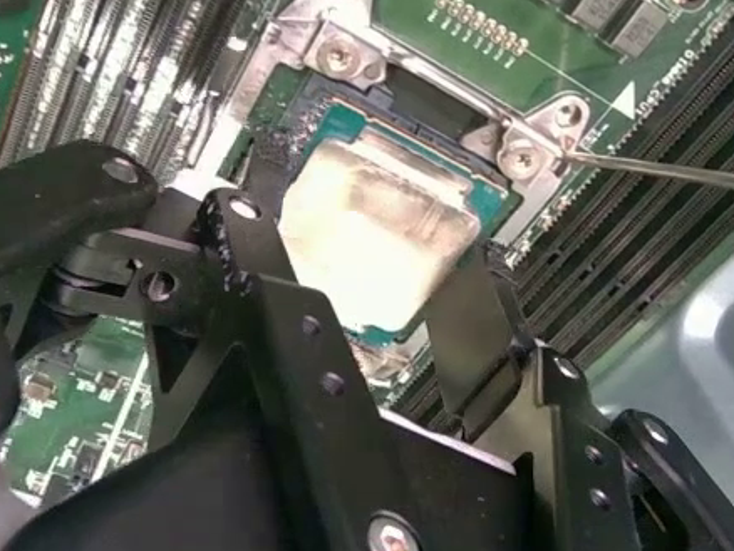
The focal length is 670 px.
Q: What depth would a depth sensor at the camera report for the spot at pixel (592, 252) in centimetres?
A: From where the picture was taken, the spot at pixel (592, 252) is about 17 cm away.
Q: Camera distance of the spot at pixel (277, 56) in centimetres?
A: Seen from the camera, the spot at pixel (277, 56) lies at a depth of 13 cm.
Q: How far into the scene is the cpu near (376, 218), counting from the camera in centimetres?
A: In this image, the depth of the cpu near (376, 218) is roughly 15 cm.
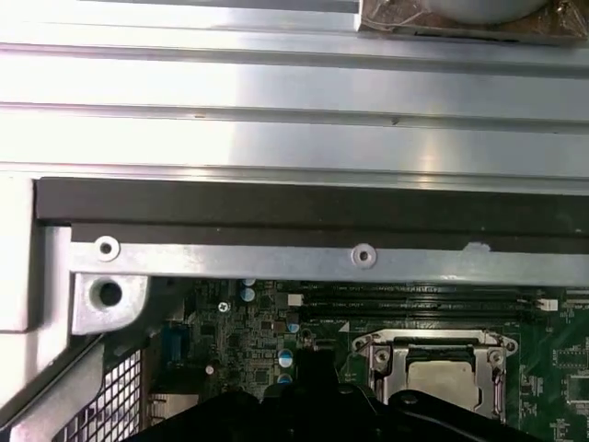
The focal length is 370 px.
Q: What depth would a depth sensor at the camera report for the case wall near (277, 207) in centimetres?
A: From where the picture was taken, the case wall near (277, 207) is about 7 cm away.
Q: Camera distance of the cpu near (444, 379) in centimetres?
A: Seen from the camera, the cpu near (444, 379) lies at a depth of 21 cm.
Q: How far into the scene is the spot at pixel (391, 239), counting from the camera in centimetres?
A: In this image, the depth of the spot at pixel (391, 239) is roughly 7 cm.
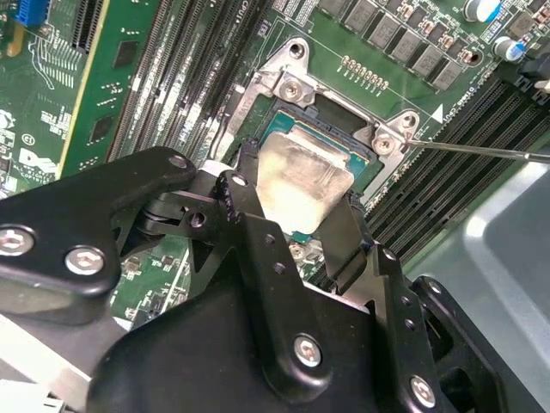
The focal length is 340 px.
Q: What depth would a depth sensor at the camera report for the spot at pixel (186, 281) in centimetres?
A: From where the picture was taken, the spot at pixel (186, 281) is about 20 cm away.
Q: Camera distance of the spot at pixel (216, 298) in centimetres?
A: Seen from the camera, the spot at pixel (216, 298) lies at a depth of 7 cm.
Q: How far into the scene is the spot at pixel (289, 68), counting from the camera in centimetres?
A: In this image, the depth of the spot at pixel (289, 68) is roughly 13 cm.
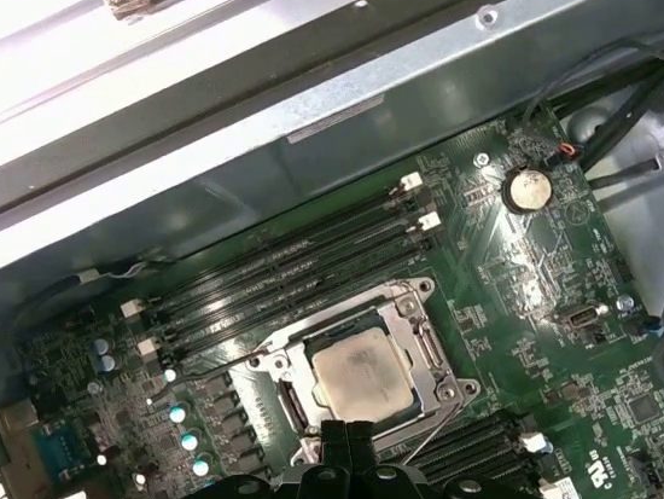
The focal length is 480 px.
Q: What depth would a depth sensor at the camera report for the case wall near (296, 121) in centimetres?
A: From where the picture was taken, the case wall near (296, 121) is about 10 cm away.
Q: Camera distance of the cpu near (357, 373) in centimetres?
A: Seen from the camera, the cpu near (357, 373) lies at a depth of 23 cm.
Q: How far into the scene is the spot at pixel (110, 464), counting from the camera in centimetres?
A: In this image, the depth of the spot at pixel (110, 464) is roughly 24 cm.
